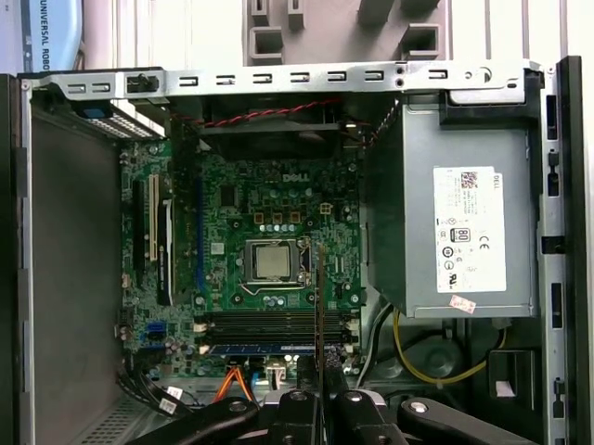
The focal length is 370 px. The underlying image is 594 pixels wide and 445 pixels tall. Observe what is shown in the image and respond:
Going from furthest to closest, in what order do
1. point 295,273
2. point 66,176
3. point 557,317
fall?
point 295,273 > point 66,176 > point 557,317

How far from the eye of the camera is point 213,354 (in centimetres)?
35.1

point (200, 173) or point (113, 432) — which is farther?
point (200, 173)

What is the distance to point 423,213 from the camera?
0.749 ft

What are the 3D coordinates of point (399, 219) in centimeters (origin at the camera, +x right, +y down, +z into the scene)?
(6.8, -0.5, 24.2)

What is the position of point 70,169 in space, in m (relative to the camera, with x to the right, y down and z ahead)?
(-0.185, -0.048, 0.299)

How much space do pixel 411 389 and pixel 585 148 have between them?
26.9 cm

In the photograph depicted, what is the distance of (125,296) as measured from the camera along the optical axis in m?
0.375

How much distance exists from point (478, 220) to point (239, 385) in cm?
25.6

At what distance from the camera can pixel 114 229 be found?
367mm

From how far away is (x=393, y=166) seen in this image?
253 millimetres

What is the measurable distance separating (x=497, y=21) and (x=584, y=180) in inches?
10.10

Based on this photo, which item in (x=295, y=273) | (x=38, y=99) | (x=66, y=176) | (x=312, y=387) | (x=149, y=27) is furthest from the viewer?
(x=149, y=27)

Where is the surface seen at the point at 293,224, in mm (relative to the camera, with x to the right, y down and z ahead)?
(-2, -3, 371)

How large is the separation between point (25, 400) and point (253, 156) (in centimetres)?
22.7

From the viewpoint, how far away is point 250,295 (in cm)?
37.2

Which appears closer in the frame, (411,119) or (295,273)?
(411,119)

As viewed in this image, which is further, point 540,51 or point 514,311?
point 540,51

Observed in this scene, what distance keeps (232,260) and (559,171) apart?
0.279 m

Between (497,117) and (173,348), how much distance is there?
13.28 inches

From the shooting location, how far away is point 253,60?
0.351m

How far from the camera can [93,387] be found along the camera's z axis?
0.326 meters

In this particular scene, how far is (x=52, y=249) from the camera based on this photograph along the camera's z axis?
0.896 feet
